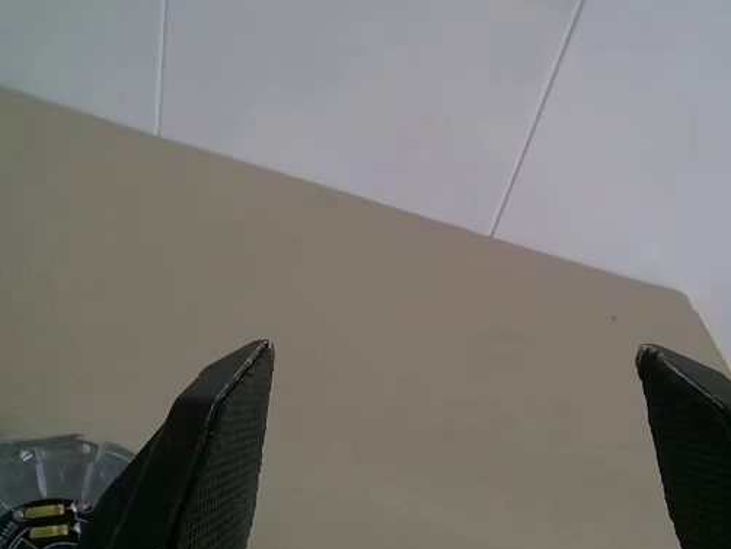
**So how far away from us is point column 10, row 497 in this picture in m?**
0.175

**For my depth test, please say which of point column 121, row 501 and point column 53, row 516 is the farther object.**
point column 53, row 516

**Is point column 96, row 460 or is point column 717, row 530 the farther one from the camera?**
point column 96, row 460

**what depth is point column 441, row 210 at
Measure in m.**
0.719

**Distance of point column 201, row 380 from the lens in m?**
0.088

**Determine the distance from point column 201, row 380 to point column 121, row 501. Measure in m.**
0.023

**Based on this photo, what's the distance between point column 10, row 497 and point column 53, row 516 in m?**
0.013

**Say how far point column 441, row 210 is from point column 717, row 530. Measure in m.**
0.656

